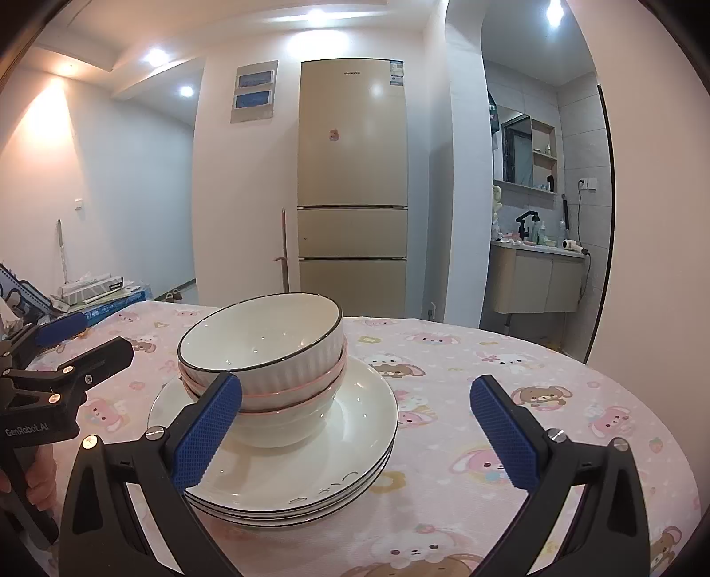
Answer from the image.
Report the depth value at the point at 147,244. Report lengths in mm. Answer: Estimated at 2408 mm.
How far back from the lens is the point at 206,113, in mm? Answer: I'd estimate 1439 mm.
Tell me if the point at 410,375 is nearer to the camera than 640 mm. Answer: Yes.
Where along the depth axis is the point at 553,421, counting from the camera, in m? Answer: 0.211 m from the camera.
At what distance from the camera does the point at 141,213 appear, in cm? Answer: I'd say 223.5 cm.
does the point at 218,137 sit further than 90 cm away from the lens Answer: Yes.
